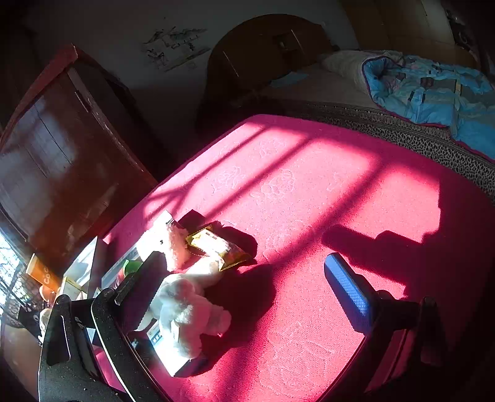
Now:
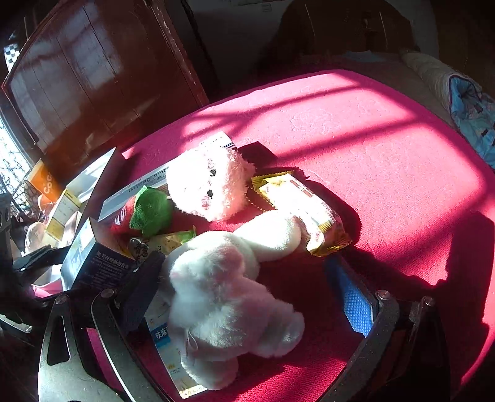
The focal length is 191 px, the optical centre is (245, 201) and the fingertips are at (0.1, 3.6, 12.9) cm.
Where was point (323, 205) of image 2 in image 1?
[223, 242]
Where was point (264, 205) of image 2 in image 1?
[199, 252]
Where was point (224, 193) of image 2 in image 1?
[171, 252]
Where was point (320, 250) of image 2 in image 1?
[225, 268]
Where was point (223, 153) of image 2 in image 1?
[164, 229]
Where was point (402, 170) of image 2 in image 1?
[288, 192]
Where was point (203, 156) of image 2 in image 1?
[154, 233]
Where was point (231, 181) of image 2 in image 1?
[172, 244]
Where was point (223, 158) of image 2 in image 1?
[165, 231]
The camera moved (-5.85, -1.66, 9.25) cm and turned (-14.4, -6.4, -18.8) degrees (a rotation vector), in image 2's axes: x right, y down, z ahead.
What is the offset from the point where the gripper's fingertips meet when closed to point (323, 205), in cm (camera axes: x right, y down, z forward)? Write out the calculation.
Match in image 1: (223, 242)
Lens distortion: small
With the camera's turn undone = (223, 242) rotated by (14.4, 6.4, 18.8) degrees = (240, 188)
Shift in x = 240 - 323 = -83 px
Pixels from centre = 240 - 245 = -5 px
Depth = (focal length * move right - pixels from centre * move ahead) / shift = (191 * (-5.85) - (-5) * 9.25) / (-83) = (-1117.35 - (-46.25)) / (-83) = -1071.1 / (-83) = 12.9 cm
Right of the camera ≈ 5.6 cm
Down from the camera ≈ 0.3 cm
From the fingertips = (right, down, depth) - fingertips = (5.6, 0.3, 12.9) - (0.1, 3.6, 12.9) = (5.5, -3.3, 0.0) cm
Between the fingers? no
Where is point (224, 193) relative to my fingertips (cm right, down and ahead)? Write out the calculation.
Match in image 1: (171, 252)
Lens distortion: too large to triangulate
Depth by eye ≈ 14.7 cm
Right of the camera = (x - centre x) * depth / focal length = (224 - 245) * 14.7 / 191 = -1.6 cm
Down from the camera = (y - centre y) * depth / focal length = (193 - 201) * 14.7 / 191 = -0.6 cm
From the fingertips = (right, down, depth) - fingertips = (-1.6, -0.6, 14.7) - (0.1, 3.6, 12.9) = (-1.7, -4.2, 1.8) cm
Between the fingers? no
